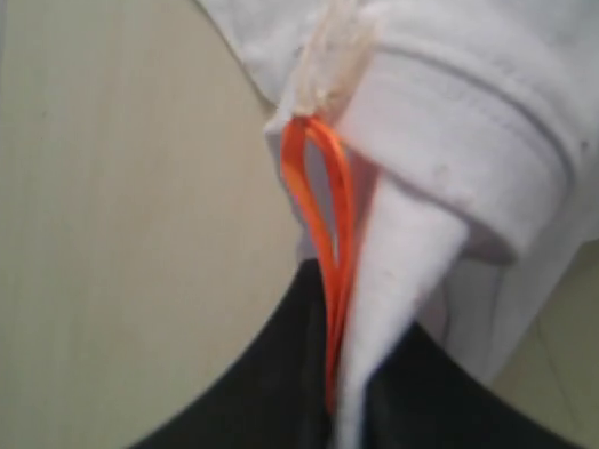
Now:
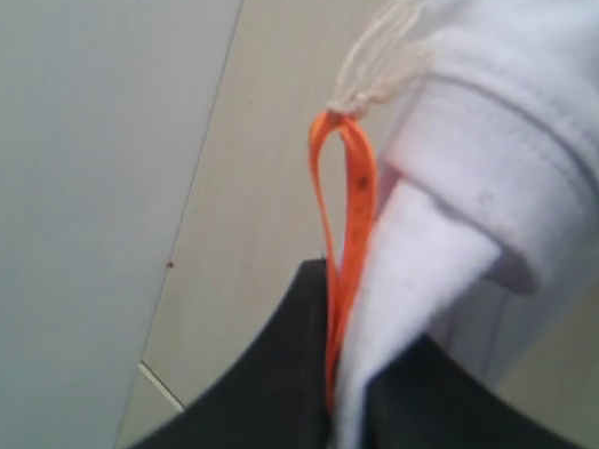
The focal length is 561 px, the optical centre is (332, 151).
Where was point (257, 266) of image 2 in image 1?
[89, 323]
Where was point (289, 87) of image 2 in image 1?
[92, 85]
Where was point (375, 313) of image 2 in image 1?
moved
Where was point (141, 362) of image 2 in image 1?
out of view
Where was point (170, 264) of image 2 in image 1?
out of view
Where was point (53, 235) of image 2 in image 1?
out of view
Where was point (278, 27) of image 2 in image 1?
[63, 6]
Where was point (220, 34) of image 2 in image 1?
out of view
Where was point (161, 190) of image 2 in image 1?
out of view
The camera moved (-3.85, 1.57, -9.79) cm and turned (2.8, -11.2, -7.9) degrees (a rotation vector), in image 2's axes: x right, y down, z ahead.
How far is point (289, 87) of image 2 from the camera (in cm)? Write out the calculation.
Same point in image 1: (92, 85)
Lens distortion: small
With the camera's turn undone = (92, 85) rotated by (-2.8, 11.2, 7.9) degrees = (222, 93)
Disparity in x = 222 - 289 = -67 px
Pixels from centre = 222 - 332 = -110 px
Depth = (focal length * move right - pixels from centre * move ahead) / disparity = (561 * (-3.85) - (-110) * (-9.79)) / (-67) = (-2159.85 - 1076.9) / (-67) = -3236.75 / (-67) = 48.3 cm
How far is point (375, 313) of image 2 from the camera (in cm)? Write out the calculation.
Same point in image 1: it moved, so can't triangulate
Depth ~ 9.2 cm
